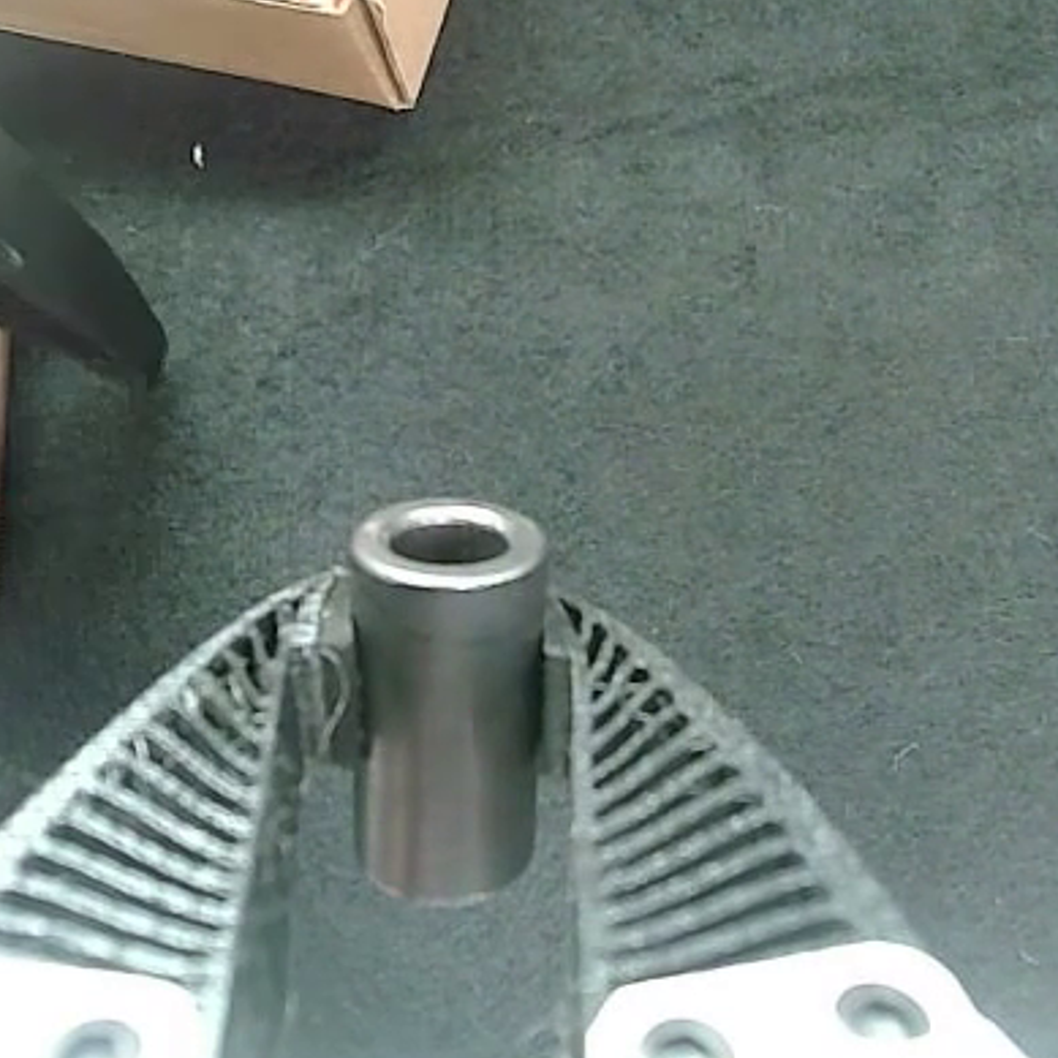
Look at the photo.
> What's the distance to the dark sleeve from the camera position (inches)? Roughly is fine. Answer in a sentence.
From the viewpoint of this photo, the dark sleeve is 5 in away.
